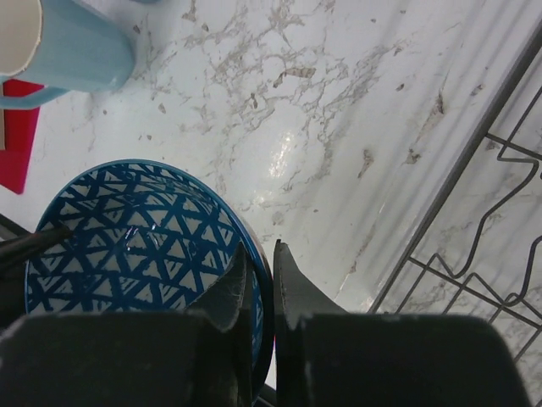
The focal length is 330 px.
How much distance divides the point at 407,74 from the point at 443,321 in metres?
0.280

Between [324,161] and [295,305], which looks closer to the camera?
[295,305]

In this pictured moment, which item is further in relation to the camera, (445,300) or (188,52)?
(188,52)

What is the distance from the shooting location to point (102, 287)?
171mm

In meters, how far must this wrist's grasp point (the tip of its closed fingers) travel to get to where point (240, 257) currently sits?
0.029

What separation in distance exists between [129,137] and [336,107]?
222mm

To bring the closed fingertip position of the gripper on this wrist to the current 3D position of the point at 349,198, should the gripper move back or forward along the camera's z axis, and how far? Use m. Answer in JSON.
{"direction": "forward", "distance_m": 0.147}

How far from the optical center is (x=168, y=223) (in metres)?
0.172

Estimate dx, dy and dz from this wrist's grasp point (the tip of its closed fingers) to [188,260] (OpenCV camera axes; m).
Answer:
(-0.041, 0.009, 0.028)

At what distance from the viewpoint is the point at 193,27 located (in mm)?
321

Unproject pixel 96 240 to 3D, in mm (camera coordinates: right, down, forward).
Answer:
(-87, 18, 166)

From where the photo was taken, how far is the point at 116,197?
0.508 ft

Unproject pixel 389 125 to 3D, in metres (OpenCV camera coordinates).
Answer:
(0.101, -0.066, 0.278)

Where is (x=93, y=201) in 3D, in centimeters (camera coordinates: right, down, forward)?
(-8.1, -0.1, 15.1)

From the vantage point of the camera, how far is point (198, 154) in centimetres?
33.6

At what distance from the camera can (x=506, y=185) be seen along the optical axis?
0.845 ft

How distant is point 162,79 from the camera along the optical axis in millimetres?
338

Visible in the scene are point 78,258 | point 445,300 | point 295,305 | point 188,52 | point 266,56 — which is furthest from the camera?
point 188,52

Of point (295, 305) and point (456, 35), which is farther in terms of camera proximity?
point (456, 35)

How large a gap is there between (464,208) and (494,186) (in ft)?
0.088

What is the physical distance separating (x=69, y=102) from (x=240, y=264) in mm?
372

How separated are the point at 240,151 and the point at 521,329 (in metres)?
0.285

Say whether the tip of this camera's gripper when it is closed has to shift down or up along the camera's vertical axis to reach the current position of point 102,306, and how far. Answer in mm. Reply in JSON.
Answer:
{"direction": "down", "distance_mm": 32}

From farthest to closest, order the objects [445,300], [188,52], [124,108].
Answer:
[124,108] > [188,52] > [445,300]

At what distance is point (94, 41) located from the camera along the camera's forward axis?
0.284m

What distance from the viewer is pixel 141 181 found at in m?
0.146

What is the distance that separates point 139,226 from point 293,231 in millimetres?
170
